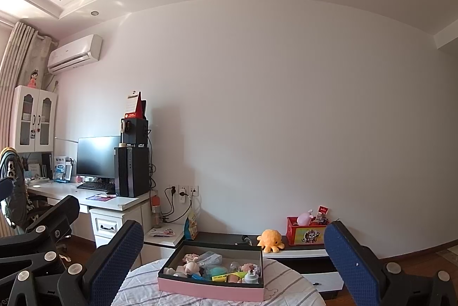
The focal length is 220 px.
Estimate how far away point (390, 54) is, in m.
1.534
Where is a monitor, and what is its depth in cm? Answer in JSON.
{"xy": [98, 155], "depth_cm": 164.0}
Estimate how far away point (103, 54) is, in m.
1.805
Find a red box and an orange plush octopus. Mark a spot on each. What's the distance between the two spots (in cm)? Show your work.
Red box: at (304, 231), depth ≈ 145.4 cm
Orange plush octopus: at (270, 239), depth ≈ 139.3 cm
Gap across the image ≈ 27.0 cm
Depth gap = 145.4 − 139.3 = 6.1 cm
Total distance = √(gap across the image² + depth gap²) = √(27.0² + 6.1²) = 27.7 cm
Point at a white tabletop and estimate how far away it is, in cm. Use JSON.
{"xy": [110, 199], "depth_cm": 133.0}
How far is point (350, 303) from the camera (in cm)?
116.7
